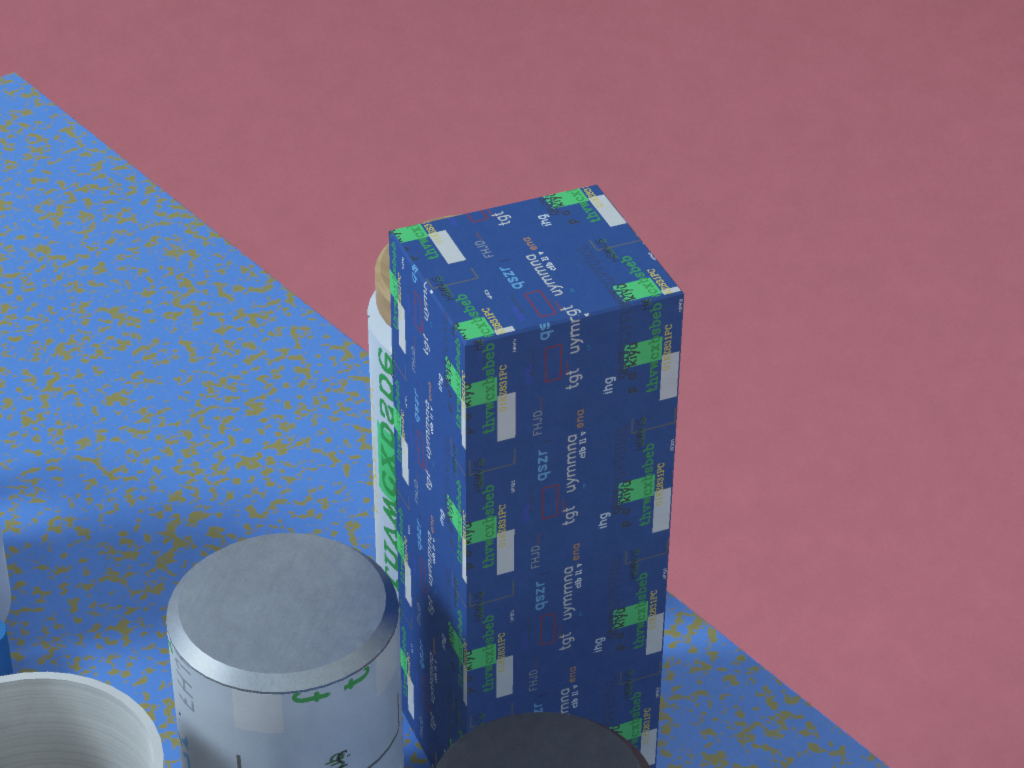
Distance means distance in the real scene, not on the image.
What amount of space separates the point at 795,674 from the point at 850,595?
117 millimetres

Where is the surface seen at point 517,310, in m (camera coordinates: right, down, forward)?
(0.002, -0.022, 0.755)

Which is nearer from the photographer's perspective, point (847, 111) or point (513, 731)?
point (513, 731)

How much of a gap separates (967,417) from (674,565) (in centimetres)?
36.8

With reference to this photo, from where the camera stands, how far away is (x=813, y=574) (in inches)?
89.53

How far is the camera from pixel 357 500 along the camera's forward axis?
101.2 centimetres

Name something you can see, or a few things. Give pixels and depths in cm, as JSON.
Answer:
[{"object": "box", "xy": [532, 466], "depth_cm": 78.1}]

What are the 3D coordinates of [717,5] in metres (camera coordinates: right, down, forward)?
(0.253, -0.465, 3.102)

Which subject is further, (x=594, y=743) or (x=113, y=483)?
(x=113, y=483)

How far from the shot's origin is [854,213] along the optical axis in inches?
107.83

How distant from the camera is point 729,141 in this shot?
285.3cm

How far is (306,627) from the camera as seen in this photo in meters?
0.79

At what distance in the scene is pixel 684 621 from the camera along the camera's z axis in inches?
37.68

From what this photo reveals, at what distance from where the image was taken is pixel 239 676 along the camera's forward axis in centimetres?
77.7

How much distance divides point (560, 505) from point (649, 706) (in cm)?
10.8

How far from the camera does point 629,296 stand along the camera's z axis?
0.76 meters

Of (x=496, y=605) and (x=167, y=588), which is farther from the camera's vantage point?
(x=167, y=588)

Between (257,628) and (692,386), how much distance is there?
1722mm
